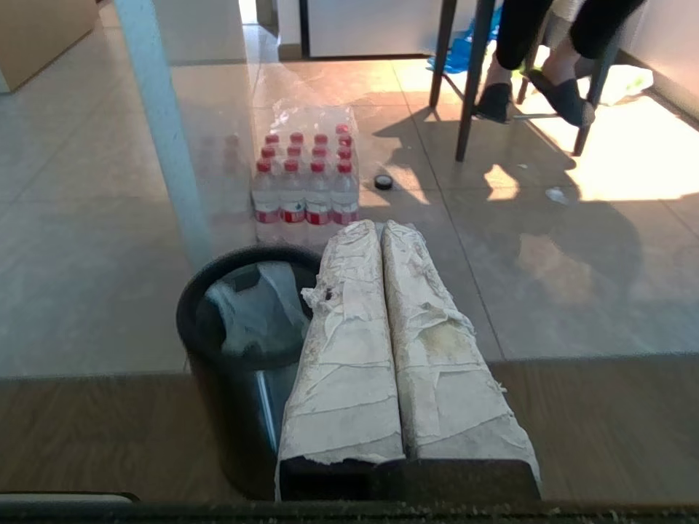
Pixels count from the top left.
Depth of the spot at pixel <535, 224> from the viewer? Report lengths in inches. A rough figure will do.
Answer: 50 inches.
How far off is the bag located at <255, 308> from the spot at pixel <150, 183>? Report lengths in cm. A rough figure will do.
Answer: 93 centimeters.
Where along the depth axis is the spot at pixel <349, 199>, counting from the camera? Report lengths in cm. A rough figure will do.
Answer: 112 centimeters.
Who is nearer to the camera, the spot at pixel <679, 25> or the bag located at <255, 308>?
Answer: The bag located at <255, 308>.
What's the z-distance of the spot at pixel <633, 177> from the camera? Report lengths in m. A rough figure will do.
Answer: 1.48 meters.
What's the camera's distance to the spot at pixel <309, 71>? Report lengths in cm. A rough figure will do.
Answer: 215 centimeters.
